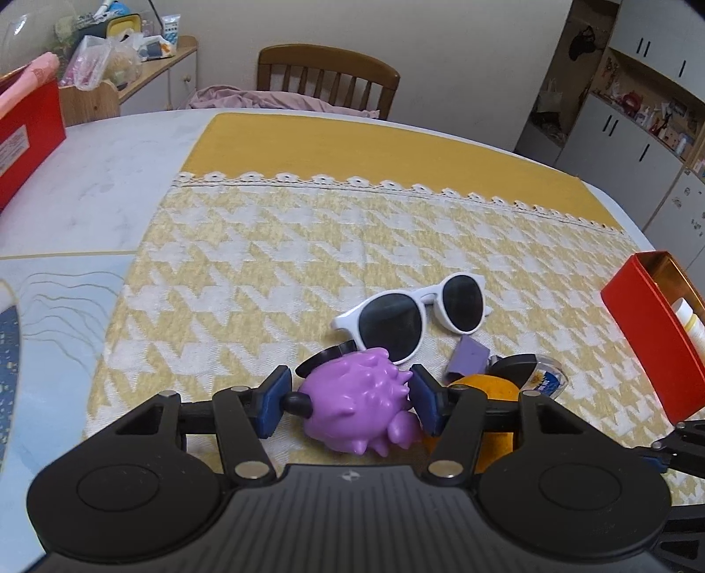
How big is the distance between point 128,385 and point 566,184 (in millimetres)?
670

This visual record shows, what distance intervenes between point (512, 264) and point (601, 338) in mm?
119

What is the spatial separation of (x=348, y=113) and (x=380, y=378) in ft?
2.69

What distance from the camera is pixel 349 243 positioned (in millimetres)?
256

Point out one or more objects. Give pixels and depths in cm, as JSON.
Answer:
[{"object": "wooden chair", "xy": [328, 79], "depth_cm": 88.8}, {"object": "yellow houndstooth cloth", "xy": [264, 273], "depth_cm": 22.1}, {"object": "purple spiky toy", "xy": [352, 410], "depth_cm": 12.3}]

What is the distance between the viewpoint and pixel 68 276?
186mm

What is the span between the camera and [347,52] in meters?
0.79

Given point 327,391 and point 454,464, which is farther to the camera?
point 327,391

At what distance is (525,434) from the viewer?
6.8 cm

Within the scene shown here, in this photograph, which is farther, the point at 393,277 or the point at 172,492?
the point at 393,277

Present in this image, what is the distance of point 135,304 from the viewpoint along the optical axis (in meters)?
0.18

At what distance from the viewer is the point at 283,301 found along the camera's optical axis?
209 mm

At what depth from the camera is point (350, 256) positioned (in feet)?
0.81

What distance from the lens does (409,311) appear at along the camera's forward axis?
0.19 m

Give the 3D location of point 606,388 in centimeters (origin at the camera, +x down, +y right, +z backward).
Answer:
(8.0, 21.8, -20.9)

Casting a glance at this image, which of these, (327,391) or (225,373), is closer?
(327,391)

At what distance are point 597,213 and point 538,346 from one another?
0.40 m

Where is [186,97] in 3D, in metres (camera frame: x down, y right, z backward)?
(-0.564, -0.469, -0.740)
